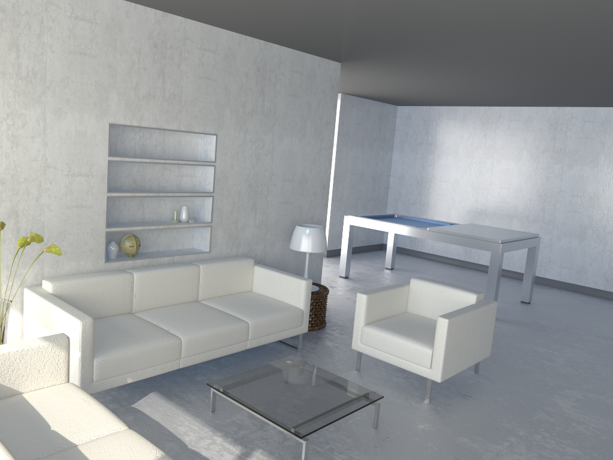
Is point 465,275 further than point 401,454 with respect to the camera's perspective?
Yes

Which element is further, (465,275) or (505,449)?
(465,275)

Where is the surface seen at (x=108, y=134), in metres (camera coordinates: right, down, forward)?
(-1.36, -0.66, 3.66)

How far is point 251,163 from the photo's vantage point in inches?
184

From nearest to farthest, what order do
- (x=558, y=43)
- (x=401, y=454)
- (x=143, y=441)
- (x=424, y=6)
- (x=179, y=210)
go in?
(x=143, y=441) < (x=401, y=454) < (x=424, y=6) < (x=558, y=43) < (x=179, y=210)

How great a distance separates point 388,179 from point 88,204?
20.7 ft

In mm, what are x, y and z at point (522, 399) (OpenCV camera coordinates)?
(1528, 1194, 3747)

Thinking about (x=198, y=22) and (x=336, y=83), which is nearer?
(x=198, y=22)

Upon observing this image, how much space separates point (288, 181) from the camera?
5.04 metres

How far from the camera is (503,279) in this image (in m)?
7.76

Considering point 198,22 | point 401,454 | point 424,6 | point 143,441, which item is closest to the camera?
point 143,441

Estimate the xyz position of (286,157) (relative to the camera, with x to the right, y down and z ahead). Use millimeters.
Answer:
(-188, -681, 4970)

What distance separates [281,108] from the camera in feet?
15.8

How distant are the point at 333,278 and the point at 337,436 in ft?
12.8

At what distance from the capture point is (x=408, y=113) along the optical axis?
8.92 metres

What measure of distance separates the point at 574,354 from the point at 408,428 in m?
2.38

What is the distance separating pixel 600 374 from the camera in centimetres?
434

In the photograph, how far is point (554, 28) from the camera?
3.38m

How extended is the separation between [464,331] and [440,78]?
316 cm

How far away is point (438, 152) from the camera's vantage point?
8588 millimetres

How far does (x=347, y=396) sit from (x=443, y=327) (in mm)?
813

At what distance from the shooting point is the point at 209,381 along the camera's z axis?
361cm

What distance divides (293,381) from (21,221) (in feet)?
6.47
